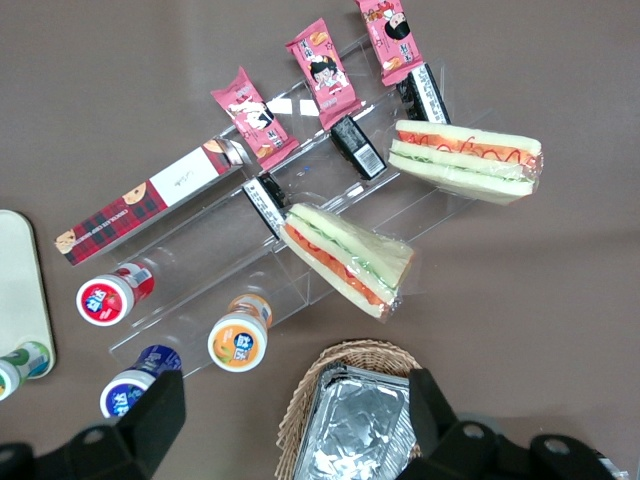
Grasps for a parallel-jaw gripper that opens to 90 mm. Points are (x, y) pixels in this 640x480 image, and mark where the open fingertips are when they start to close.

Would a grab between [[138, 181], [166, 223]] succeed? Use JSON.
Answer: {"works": true}

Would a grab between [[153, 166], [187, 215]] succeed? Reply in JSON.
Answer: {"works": true}

